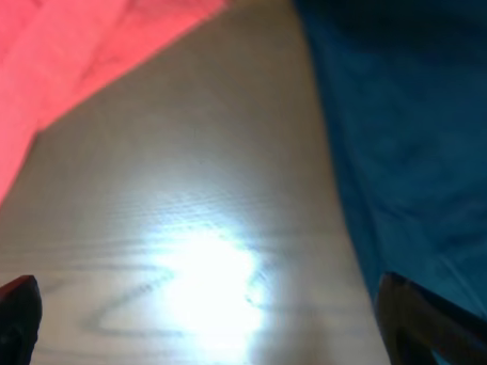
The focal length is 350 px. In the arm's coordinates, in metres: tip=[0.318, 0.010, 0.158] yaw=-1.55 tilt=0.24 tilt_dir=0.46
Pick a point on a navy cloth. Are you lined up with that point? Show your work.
Navy cloth: at (429, 50)
Going straight down, the gripper lands at: (230, 175)
Error right in the picture ≈ 0.117 m
Error up in the picture ≈ 0.084 m
Picture right, in the arm's axes = (cos(yaw), sin(yaw)) = (cos(-1.55), sin(-1.55)) = (0.021, -1.000)
Picture up, in the arm's axes = (-sin(yaw), cos(yaw)) = (1.000, 0.021)
Move = error right × picture right + error up × picture up = 0.117 × (0.021, -1.000) + 0.084 × (1.000, 0.021) = (0.086, -0.115) m
Target = tip + move = (0.318, 0.010) + (0.086, -0.115) = (0.404, -0.105) m
Distance to move = √(0.086² + (-0.115)²) = 0.144 m
Lined up (within 0.02 m)? 0.144 ≥ 0.02, so no
